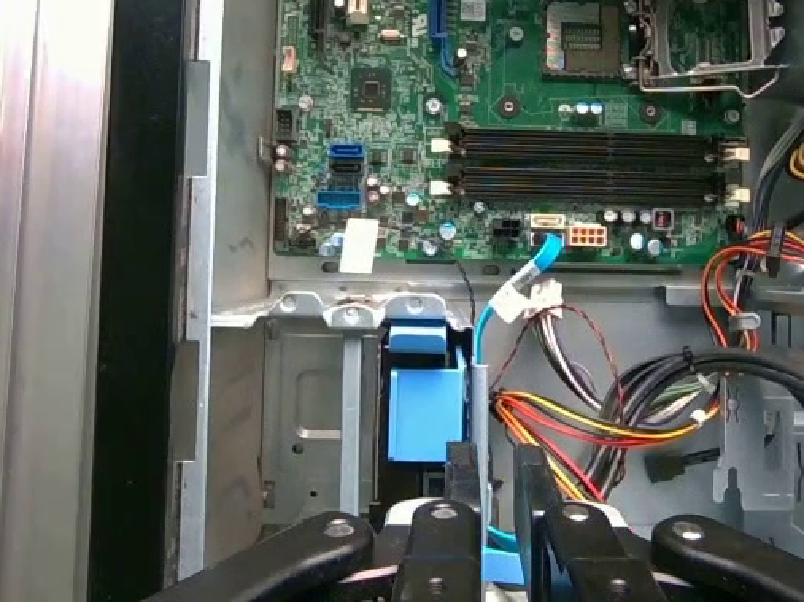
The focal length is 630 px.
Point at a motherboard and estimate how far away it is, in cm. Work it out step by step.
Location: (526, 26)
Edges: (279, 41), (764, 55)
Span in pixels = √((764 − 279)² + (55 − 41)²) = 485 px
Real span ≈ 24.3 cm
Distance = focal length × real span ÷ span in pixels = 630 × 24.3 ÷ 485 = 31.6 cm
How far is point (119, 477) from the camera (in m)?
0.158
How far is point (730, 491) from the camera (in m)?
0.280
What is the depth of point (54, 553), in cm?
32.3
